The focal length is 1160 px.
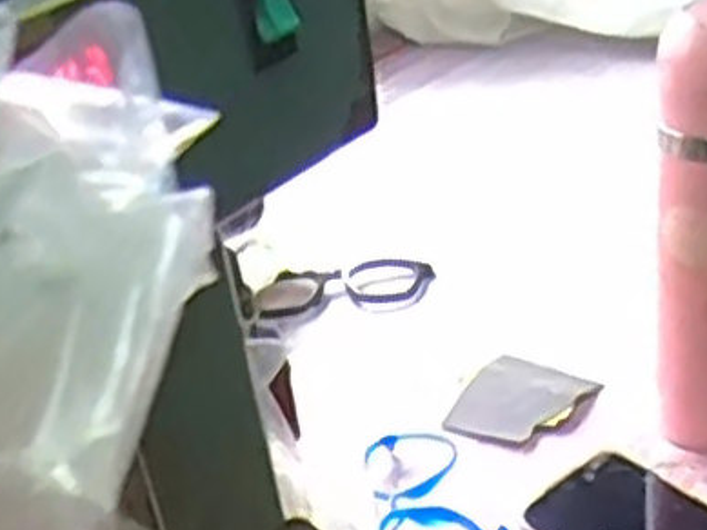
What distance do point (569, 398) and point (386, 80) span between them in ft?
2.27

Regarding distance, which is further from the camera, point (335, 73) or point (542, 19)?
point (542, 19)

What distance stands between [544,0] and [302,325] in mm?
510

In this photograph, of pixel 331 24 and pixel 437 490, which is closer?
pixel 331 24

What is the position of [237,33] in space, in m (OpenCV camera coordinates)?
(-0.025, -0.050, 0.253)

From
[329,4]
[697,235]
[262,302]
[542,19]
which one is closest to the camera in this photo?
[329,4]

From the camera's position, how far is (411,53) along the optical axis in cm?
127.5

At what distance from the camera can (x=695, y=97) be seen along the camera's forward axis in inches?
21.36

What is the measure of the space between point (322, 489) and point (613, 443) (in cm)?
17.0

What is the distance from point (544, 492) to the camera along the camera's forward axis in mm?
610

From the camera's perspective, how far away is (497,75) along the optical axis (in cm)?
125.5

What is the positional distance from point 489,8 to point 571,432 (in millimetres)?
642

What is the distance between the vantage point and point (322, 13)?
0.27 m

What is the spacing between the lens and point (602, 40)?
1.17 metres

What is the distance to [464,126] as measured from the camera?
1.31 metres

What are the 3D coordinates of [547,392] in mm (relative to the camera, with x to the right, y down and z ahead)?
(117, 77, 689)

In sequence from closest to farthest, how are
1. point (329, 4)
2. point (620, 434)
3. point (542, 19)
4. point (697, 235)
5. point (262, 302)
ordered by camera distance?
point (329, 4), point (697, 235), point (620, 434), point (262, 302), point (542, 19)

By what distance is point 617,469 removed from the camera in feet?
2.01

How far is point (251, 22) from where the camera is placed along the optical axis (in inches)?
9.99

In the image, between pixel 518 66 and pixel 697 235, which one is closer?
pixel 697 235

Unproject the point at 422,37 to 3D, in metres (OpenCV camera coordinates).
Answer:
(0.074, -0.241, 1.240)

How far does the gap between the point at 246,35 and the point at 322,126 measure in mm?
35

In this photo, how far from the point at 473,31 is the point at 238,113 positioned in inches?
39.89
